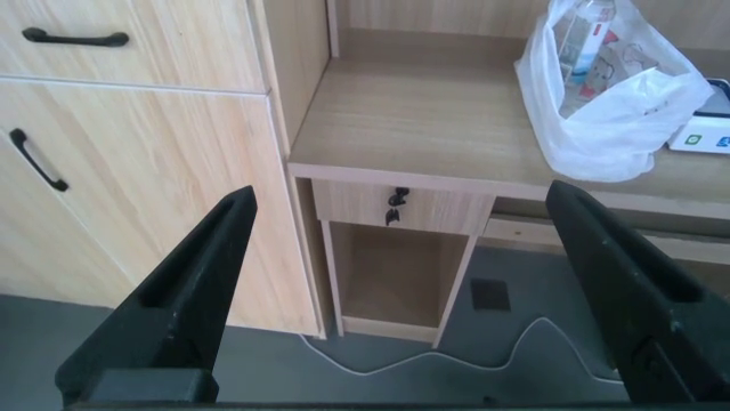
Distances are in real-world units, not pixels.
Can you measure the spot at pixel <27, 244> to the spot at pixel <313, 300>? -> 54.9 cm
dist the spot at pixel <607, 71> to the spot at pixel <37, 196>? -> 91.4 cm
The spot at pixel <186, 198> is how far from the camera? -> 56.5 cm
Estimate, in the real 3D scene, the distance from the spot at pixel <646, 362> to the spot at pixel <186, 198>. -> 58.8 cm
